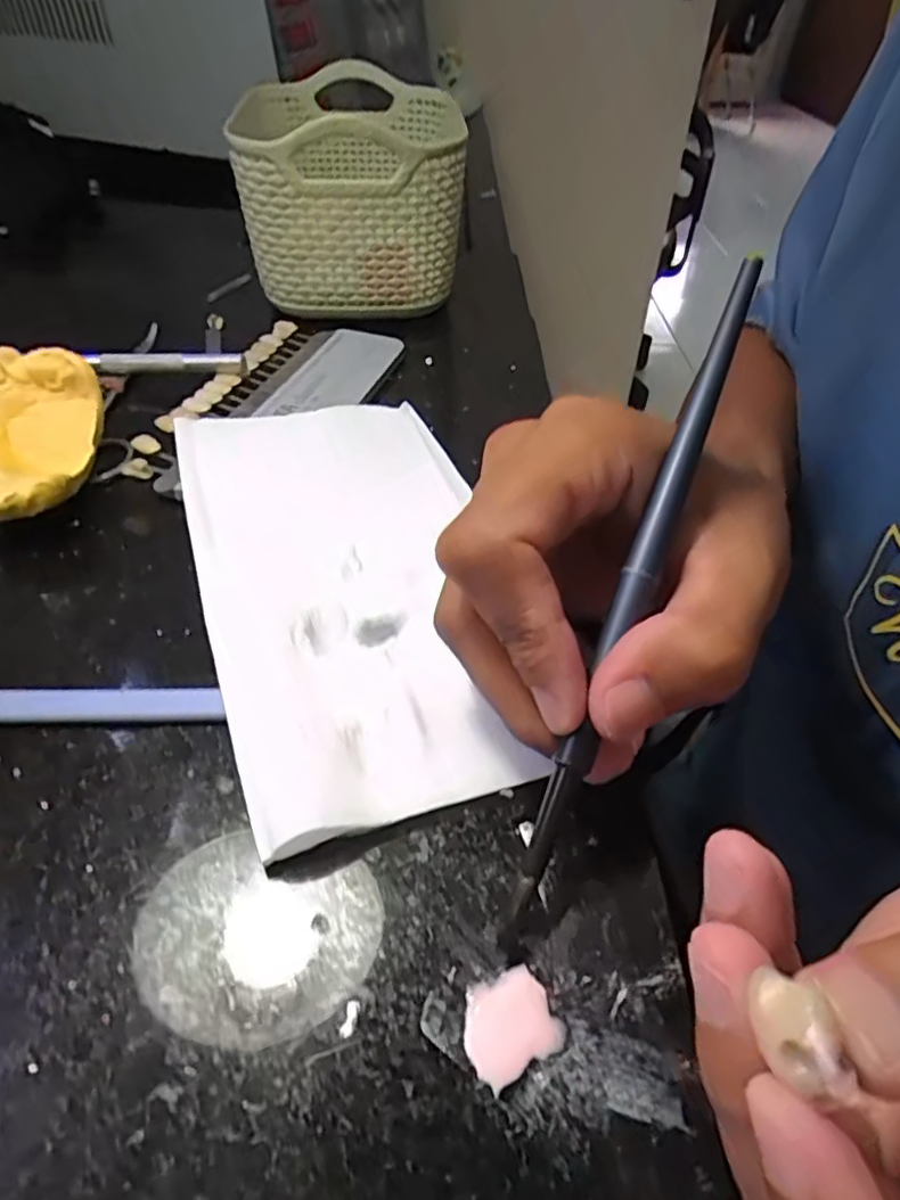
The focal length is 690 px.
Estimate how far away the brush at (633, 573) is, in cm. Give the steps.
Edges: (757, 255), (510, 948)
True span across the view ≈ 16.9 cm
Span in pixels = √((757 - 510)² + (948 - 255)²) = 736 px
Depth = focal length × true span / span in pixels = 690 × 16.9 / 736 = 15.8 cm
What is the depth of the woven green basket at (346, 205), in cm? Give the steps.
Edges: (345, 59), (345, 320)
True span across the view ≈ 15.0 cm
Span in pixels = 320 - 59 = 261 px
Depth = focal length × true span / span in pixels = 690 × 15.0 / 261 = 39.7 cm
